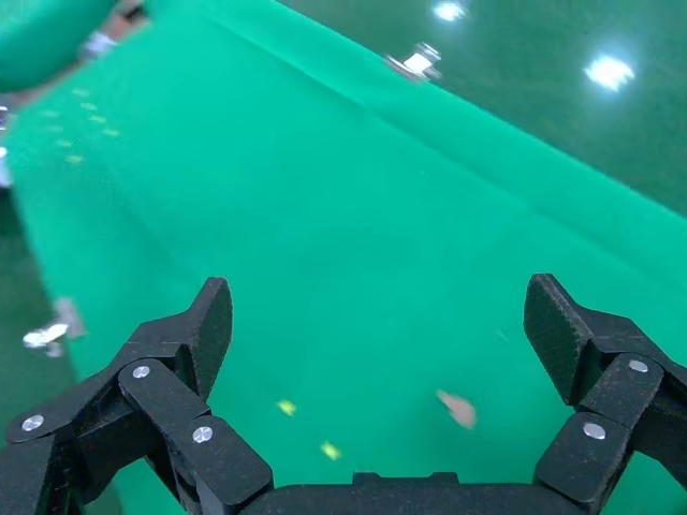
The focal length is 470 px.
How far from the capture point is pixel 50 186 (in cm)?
76.5

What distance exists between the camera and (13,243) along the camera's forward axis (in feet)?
5.345

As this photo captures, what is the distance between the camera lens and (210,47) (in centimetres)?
83.7

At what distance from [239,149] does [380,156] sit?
216mm

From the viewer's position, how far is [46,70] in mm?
1261

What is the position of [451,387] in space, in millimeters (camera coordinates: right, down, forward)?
(101, 122, 434)

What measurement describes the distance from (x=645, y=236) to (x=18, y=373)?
1546 millimetres

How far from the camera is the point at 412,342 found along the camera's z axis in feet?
1.533

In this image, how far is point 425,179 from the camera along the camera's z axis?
555mm

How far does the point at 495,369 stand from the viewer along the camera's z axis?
0.429 meters

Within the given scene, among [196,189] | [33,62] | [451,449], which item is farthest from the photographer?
[33,62]

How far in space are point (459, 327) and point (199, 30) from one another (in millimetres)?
755

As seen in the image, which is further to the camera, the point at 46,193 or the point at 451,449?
the point at 46,193

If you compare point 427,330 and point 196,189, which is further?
point 196,189

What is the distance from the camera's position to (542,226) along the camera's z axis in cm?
48.2

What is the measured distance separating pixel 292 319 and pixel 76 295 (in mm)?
303

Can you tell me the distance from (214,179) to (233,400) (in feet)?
1.038

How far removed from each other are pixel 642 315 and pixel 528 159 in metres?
0.208

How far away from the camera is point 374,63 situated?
0.677m

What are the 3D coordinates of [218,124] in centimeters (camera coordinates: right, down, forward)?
(-19.2, -20.3, 72.2)

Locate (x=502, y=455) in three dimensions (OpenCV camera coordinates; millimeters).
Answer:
(136, 169, 392)

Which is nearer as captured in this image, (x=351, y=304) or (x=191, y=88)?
(x=351, y=304)

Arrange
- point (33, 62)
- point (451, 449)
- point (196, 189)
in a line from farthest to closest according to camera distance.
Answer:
1. point (33, 62)
2. point (196, 189)
3. point (451, 449)
